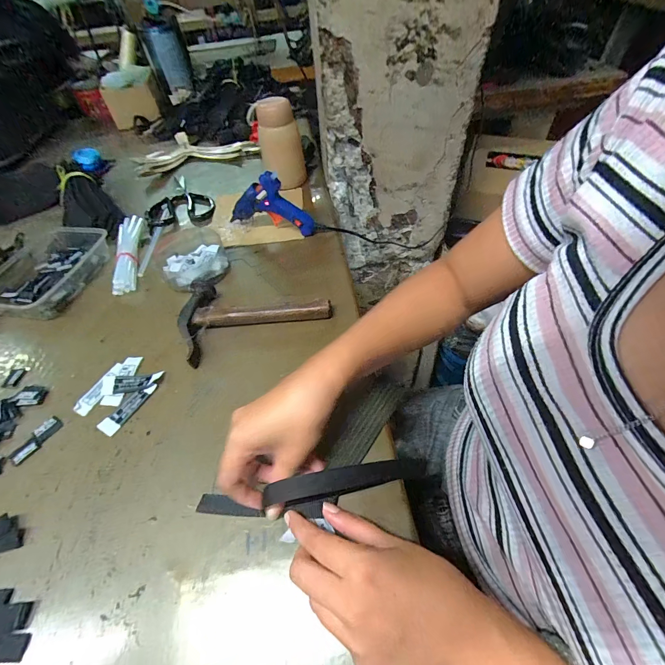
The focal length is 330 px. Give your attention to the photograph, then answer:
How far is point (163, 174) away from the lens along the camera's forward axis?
0.71m

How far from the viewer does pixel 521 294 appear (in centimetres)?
21.9

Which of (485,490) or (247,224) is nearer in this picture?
(485,490)

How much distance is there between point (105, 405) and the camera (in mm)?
356

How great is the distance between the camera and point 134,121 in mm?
940

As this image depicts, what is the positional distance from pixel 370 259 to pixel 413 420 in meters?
0.33

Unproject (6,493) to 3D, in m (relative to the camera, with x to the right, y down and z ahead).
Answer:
(-0.304, 0.150, 0.305)

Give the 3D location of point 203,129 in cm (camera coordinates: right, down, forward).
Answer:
(-34.2, -53.9, 86.8)

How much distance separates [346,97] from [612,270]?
41.5 centimetres

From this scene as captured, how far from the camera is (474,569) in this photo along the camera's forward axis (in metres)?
0.28

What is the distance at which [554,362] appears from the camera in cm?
18.1

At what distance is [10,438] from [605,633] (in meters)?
0.49

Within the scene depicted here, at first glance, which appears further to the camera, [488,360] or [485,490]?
[485,490]

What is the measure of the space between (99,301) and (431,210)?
0.55m

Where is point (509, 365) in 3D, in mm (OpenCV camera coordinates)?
(110, 21, 203)

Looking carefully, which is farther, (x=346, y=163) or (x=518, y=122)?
(x=518, y=122)

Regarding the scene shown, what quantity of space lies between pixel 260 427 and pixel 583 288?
0.744 ft

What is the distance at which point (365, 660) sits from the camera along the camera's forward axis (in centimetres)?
19.1

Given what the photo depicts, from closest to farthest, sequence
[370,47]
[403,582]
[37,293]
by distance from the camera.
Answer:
[403,582], [370,47], [37,293]

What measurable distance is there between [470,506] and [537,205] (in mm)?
254

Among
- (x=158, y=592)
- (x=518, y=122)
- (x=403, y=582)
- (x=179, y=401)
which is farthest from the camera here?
(x=518, y=122)

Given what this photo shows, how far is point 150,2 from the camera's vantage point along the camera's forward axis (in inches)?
47.34

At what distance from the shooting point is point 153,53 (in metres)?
1.02
